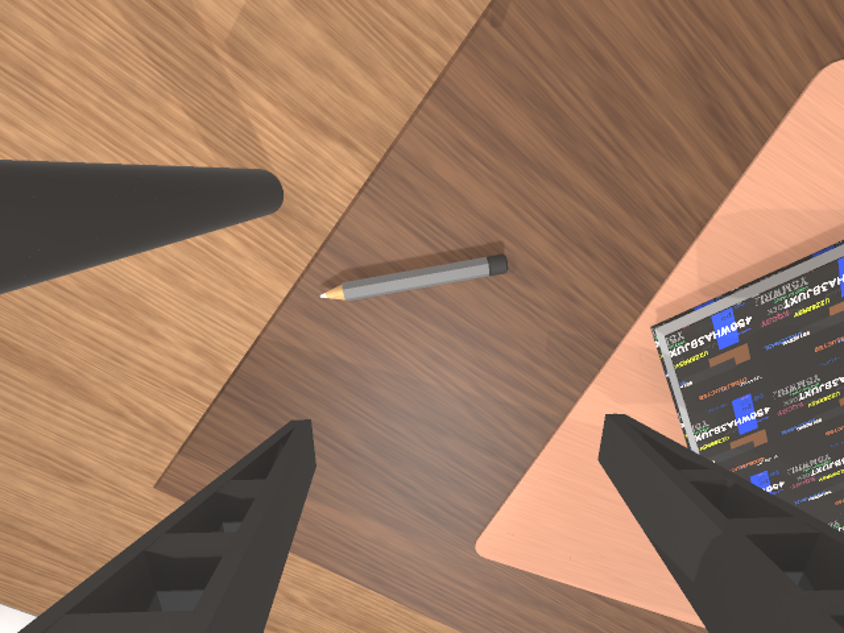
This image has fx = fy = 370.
Q1. fingers to the pencil at (420, 278) how far
A1. 4.7 inches

Q2. Camera frame question: should the TCP go up or down to point at the point at (567, 92)?
A2. up

Q3. how far sideways is the book at (768, 381) from the tool tip
A3. right: 7.8 inches

Q4. Specify the displacement of the fingertips to the point at (300, 543), resolved along the gripper's left-right, up-down and forward-back axes.
A4. left: 3.7 inches, down: 7.4 inches, forward: 5.4 inches

Q5. Are you pointing at the point at (303, 410) closely enough that the miss is under 2 inches? Write 1 for yes and 0 for no.
A5. 0

Q6. Tell me how much farther the gripper must advance to line up with the book at (768, 381).
A6. 4.7 inches

